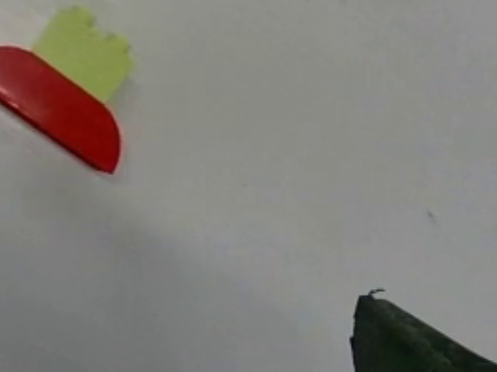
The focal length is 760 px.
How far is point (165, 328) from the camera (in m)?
0.32
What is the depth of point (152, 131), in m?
0.30
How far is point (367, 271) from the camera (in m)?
0.34
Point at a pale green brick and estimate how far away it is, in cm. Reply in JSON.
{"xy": [83, 50], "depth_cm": 26.1}
